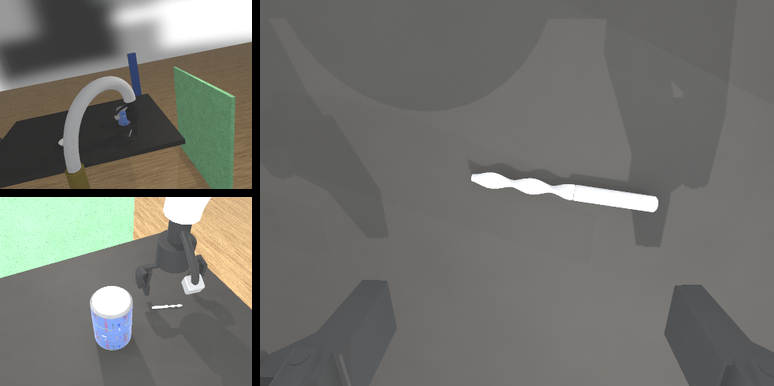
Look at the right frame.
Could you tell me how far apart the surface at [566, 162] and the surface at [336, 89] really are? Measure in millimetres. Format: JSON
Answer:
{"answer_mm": 85}
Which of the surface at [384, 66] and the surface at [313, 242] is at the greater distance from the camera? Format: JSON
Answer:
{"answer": "surface at [313, 242]"}
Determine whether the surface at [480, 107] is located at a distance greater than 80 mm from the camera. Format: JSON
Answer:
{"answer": true}
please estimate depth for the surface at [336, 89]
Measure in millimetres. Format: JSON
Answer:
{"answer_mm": 111}
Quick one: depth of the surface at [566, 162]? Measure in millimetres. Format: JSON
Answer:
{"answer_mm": 118}
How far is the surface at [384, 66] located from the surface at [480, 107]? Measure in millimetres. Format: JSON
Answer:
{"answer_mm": 34}
